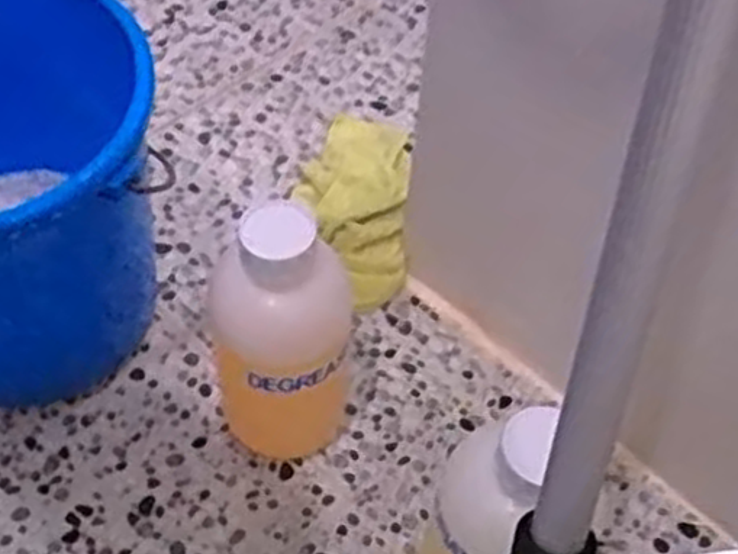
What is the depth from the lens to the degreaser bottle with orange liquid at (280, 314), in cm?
72.1
